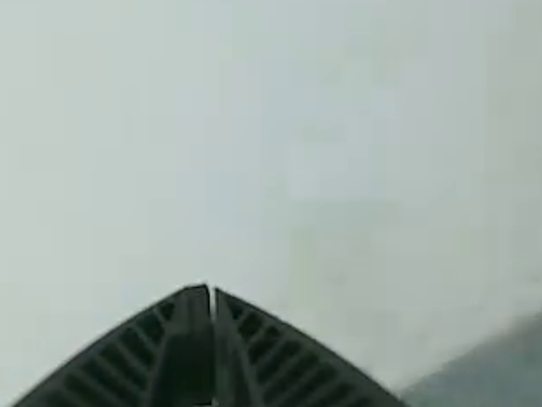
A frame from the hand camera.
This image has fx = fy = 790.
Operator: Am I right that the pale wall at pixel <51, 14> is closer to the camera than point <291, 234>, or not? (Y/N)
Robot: Y
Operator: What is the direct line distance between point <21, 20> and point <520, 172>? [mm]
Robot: 339 millimeters
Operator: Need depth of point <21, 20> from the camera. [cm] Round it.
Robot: 40 centimeters
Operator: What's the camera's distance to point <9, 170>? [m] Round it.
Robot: 0.43 meters
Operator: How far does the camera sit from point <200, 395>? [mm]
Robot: 124 millimeters
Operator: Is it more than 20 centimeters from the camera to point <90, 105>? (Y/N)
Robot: Y
